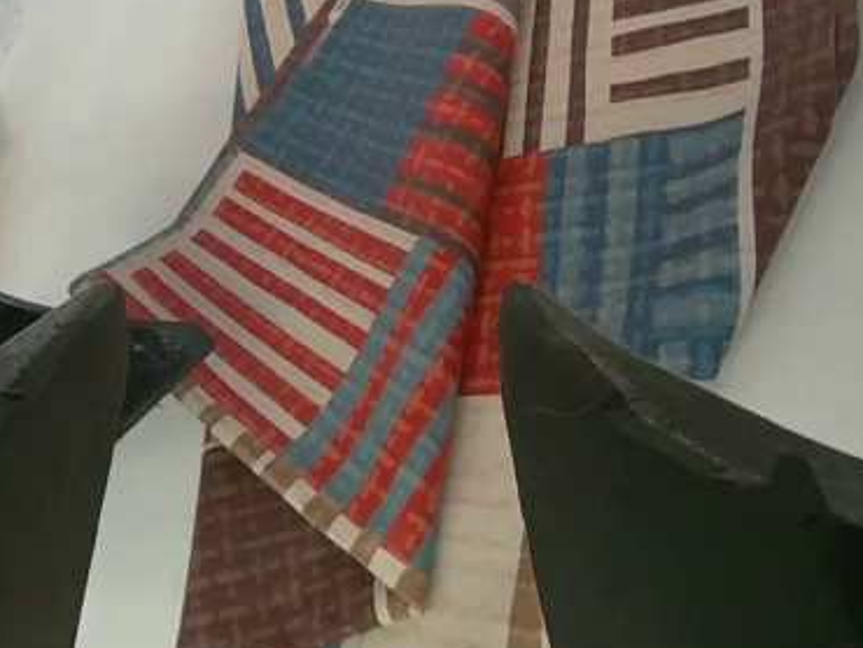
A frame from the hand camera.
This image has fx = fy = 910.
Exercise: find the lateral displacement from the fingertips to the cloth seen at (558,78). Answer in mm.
right 108 mm
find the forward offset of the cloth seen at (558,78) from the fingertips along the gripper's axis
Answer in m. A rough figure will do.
0.21 m
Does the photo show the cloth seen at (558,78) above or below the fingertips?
above
